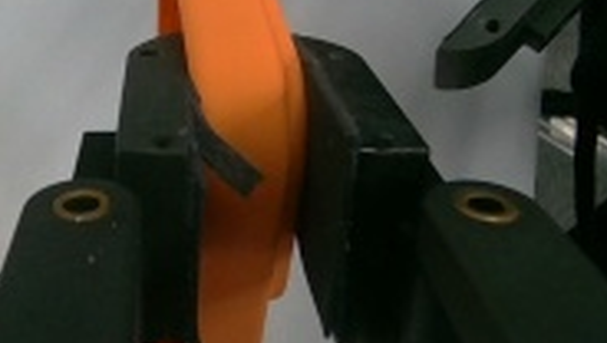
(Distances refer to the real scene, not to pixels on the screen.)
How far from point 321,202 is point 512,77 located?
0.338m

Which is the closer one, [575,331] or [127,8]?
[575,331]

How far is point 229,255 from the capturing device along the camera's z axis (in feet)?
0.303

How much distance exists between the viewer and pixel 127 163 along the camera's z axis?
0.072m

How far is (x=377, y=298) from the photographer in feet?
0.267

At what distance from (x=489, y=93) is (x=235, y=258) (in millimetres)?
313

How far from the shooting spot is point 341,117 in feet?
0.263

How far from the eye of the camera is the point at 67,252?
0.207ft

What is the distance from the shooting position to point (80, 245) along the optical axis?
0.210ft

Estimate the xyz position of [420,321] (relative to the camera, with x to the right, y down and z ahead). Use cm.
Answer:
(1.1, 1.4, 7.6)

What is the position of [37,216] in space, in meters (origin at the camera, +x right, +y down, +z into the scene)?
(-0.026, 0.005, 0.068)

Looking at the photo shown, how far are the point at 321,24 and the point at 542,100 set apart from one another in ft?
0.442

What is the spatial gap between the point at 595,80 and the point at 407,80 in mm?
88

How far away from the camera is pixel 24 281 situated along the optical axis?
0.193ft

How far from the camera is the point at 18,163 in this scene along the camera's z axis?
0.793 feet

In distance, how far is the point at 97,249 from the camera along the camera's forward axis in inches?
2.52

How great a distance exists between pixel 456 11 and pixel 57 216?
36.5cm

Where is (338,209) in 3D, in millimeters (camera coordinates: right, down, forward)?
(3, 4, 79)

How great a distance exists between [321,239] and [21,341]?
1.58 inches
